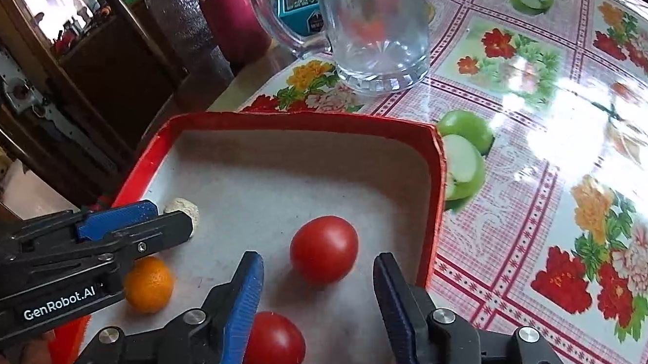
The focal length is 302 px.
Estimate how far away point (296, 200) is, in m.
0.18
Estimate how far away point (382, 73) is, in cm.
20.8
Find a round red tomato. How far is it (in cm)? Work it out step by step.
Location: (324, 249)
Edge pixels: (299, 272), (352, 226)
Size in pixels = √((352 − 299)² + (272 − 226)²) = 70 px
Real size ≈ 3.3 cm
Depth = focal length × real size ÷ size in pixels = 302 × 3.3 ÷ 70 = 14.2 cm
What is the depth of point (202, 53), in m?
0.56
